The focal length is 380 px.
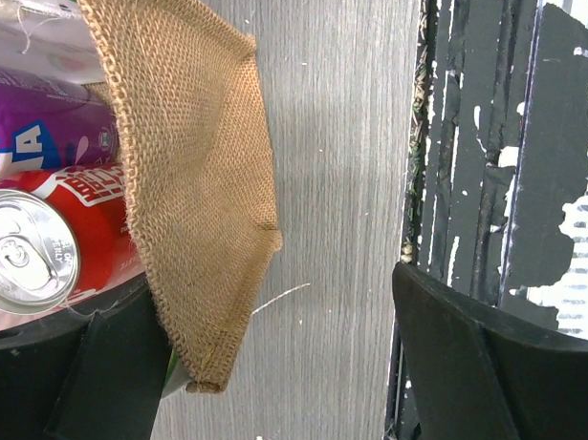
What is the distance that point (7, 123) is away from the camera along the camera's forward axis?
15.8 centimetres

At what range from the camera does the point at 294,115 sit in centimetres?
24.6

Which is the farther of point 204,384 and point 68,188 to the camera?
point 68,188

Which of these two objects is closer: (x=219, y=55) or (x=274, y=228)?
(x=219, y=55)

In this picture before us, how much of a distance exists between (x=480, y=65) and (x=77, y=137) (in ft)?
0.802

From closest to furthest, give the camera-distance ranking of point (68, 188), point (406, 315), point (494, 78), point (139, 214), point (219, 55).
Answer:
point (139, 214)
point (406, 315)
point (68, 188)
point (219, 55)
point (494, 78)

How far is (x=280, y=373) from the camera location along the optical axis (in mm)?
286

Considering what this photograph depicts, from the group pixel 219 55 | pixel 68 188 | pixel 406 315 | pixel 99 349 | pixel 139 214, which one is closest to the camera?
pixel 99 349

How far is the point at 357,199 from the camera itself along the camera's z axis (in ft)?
0.837

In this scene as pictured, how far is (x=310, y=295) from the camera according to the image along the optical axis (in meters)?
0.271

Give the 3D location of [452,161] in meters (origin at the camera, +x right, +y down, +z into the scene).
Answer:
(0.104, -0.038, 0.246)

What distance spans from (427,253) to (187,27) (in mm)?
201

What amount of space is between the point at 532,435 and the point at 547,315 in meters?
0.237

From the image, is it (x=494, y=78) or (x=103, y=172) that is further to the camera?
(x=494, y=78)

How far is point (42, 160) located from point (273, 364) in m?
0.204

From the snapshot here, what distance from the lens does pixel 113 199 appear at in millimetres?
178

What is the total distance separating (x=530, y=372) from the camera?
0.064 m

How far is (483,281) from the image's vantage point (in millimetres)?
260

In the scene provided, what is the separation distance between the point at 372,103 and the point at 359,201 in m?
0.065

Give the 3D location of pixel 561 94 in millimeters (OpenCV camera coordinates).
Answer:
(167, -78, 231)

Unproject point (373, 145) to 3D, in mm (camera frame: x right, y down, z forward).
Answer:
(52, -49, 247)

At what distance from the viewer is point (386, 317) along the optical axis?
0.271m

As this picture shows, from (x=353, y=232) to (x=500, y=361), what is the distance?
0.616ft
